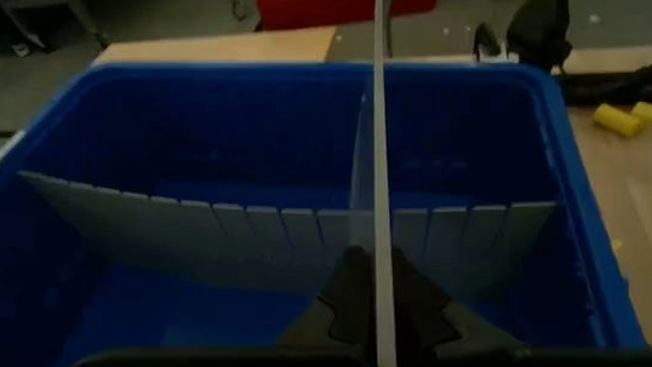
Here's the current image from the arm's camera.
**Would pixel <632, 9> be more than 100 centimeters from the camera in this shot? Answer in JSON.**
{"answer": true}

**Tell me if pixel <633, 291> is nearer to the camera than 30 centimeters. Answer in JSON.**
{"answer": false}

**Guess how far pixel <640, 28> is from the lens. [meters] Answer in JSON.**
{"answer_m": 1.921}

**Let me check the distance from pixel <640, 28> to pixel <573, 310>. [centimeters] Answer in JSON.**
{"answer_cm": 234.4}

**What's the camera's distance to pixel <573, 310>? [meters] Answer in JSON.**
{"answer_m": 0.253}

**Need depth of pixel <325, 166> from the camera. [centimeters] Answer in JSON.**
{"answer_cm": 52.3}

